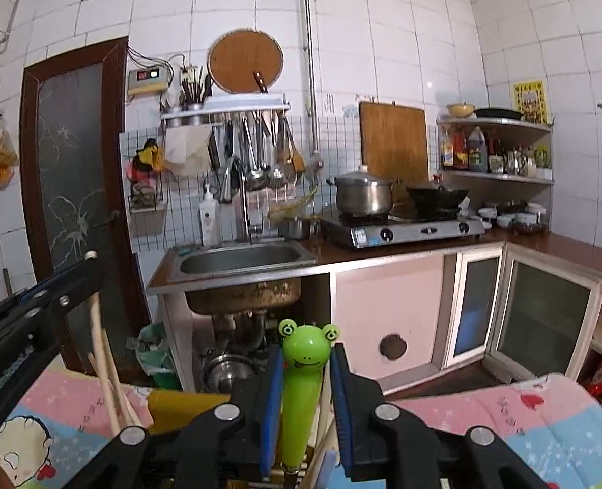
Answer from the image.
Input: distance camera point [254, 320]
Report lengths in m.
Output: 1.41 m
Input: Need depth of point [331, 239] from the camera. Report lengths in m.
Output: 1.36 m
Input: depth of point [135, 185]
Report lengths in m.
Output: 1.19 m
